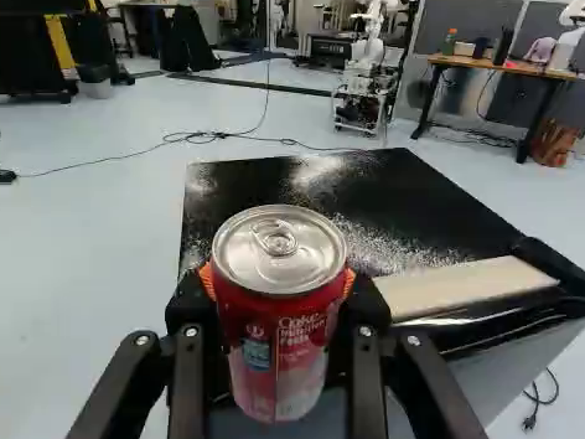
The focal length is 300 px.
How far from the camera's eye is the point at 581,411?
3.344ft

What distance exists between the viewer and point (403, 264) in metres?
0.373

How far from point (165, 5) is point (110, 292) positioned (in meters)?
5.923

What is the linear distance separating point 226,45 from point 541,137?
7217 mm

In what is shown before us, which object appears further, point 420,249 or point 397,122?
point 397,122

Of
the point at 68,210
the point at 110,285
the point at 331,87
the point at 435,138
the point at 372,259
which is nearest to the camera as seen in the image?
the point at 372,259

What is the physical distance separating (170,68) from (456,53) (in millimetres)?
4437

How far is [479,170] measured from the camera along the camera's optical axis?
2501mm

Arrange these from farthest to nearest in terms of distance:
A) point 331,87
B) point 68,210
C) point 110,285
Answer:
point 331,87
point 68,210
point 110,285

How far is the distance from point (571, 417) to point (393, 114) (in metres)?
3.183

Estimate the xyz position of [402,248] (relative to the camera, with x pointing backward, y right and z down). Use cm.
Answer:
(-39.8, 14.4, 3.8)

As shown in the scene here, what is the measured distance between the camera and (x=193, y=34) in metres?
4.807

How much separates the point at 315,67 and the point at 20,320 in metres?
5.956

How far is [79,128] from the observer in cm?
276.8

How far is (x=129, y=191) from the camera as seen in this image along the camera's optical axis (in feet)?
6.229

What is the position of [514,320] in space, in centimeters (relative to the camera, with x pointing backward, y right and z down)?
(-32.7, 23.7, 10.8)

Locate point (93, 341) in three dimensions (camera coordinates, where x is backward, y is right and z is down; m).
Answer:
(-1.066, -0.728, 0.448)

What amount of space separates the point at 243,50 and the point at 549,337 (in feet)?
26.980

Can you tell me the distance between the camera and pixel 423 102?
3.329 meters

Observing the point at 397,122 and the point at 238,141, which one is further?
the point at 397,122

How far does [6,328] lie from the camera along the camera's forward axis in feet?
3.544

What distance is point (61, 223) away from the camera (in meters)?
1.601

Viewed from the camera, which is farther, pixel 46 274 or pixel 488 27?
pixel 488 27
